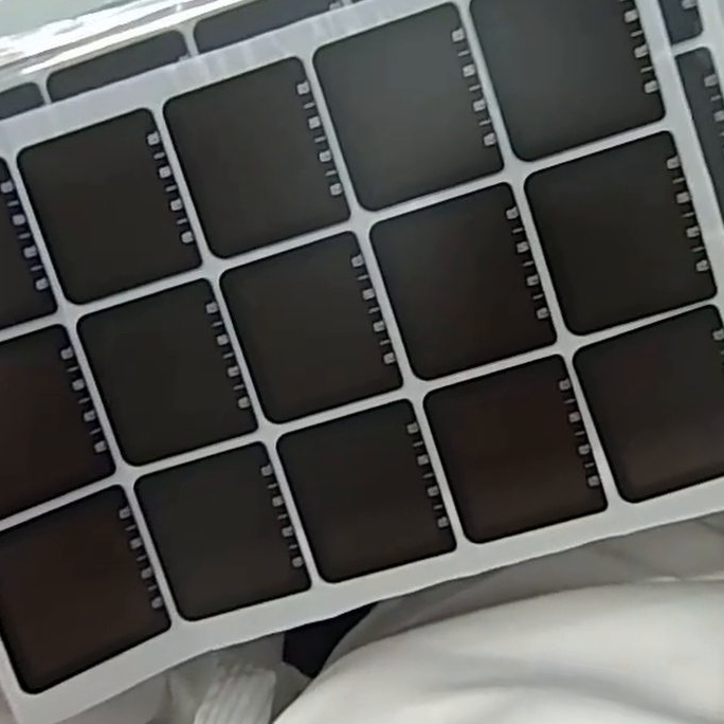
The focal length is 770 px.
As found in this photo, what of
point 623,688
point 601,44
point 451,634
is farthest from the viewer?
point 451,634

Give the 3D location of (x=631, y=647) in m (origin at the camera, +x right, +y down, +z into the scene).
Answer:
(0.098, 0.100, 0.284)

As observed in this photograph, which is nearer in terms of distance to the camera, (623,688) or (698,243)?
(698,243)

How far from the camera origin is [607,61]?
0.752 ft

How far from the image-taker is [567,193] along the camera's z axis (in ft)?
0.789

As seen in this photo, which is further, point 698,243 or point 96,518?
point 96,518

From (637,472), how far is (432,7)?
0.165m

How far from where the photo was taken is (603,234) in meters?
0.242

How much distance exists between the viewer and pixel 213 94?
0.248m

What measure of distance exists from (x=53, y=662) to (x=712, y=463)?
0.228 m

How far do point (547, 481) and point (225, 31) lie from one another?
0.597 ft

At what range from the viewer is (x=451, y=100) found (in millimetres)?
238

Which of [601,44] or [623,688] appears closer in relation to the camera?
[601,44]

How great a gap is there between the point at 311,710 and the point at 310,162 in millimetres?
205

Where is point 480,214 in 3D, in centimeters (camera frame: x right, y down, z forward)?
(3.9, -4.9, 24.6)

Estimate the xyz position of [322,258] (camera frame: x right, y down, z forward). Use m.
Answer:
(-0.012, -0.036, 0.256)

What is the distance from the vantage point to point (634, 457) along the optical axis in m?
0.255

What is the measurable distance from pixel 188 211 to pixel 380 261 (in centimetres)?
6.6

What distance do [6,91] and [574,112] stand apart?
0.611ft

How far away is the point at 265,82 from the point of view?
9.61 inches

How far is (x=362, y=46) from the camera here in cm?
23.8

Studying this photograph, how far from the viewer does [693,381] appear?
24.7cm

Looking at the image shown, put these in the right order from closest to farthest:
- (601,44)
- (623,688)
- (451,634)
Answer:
(601,44) → (623,688) → (451,634)
